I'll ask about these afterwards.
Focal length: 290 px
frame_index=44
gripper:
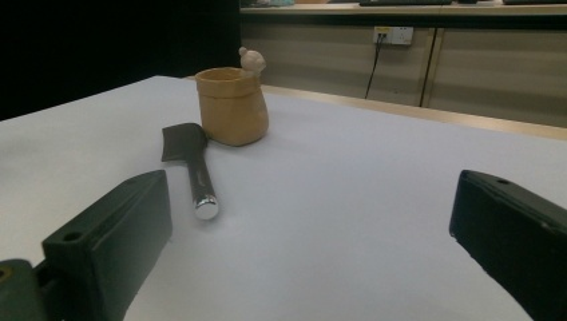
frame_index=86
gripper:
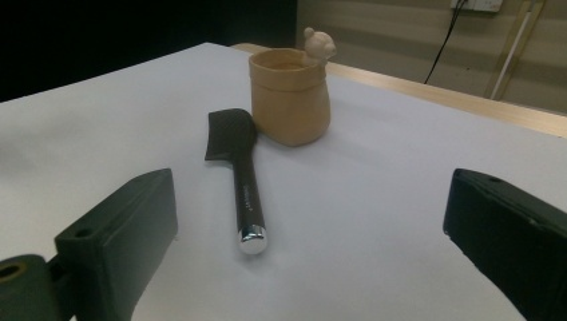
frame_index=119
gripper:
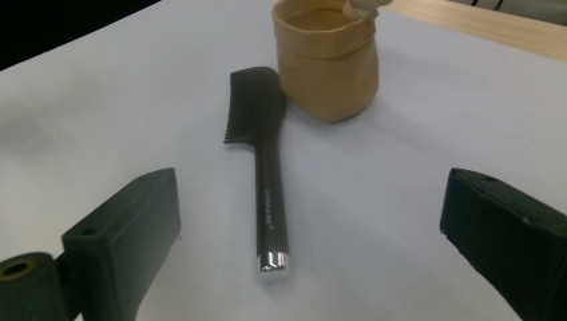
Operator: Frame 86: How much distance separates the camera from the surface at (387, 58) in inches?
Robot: 58.5 in.
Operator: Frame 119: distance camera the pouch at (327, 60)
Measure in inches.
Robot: 7.8 in.
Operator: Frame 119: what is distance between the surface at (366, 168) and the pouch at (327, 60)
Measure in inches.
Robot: 3.2 in.
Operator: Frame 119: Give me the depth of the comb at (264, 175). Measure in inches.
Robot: 7.8 in.
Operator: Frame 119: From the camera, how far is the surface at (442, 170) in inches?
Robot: 7.8 in.
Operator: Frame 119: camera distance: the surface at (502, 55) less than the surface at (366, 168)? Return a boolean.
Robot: False
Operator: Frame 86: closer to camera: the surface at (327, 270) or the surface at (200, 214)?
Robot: The surface at (327, 270).
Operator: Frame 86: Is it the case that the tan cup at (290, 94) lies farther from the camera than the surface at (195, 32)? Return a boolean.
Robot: False
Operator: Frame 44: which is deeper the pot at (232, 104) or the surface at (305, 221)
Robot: The pot at (232, 104).
